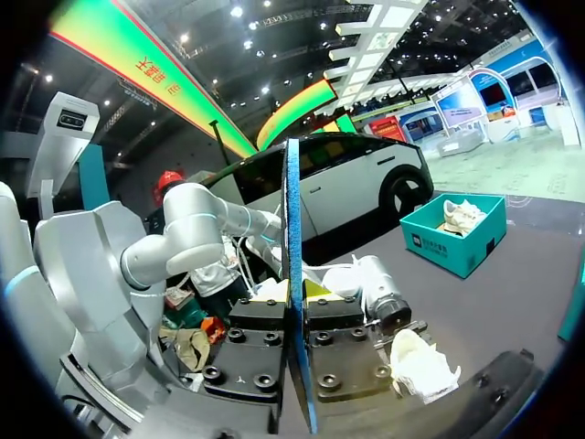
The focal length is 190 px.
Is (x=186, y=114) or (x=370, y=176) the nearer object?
(x=370, y=176)

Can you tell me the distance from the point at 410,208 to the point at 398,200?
0.908ft

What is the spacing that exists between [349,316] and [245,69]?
21.487ft

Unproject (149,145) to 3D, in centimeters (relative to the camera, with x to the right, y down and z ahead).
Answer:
(-527.0, -231.2, 518.7)

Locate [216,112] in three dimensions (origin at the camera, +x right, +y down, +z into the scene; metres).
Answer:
(-2.634, -3.224, 5.381)

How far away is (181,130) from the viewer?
18.059 ft

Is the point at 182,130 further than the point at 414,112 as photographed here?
No

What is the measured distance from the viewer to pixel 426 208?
72.5 centimetres

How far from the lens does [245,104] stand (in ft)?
19.805

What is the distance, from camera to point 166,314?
5.620ft

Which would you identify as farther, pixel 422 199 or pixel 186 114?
pixel 186 114

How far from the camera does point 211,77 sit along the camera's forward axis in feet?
14.422

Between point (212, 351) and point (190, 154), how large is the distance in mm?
5976

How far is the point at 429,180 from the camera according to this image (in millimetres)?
2750

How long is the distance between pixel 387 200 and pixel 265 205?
1.808m

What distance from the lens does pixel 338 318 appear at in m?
0.075

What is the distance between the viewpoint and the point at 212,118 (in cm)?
550.9
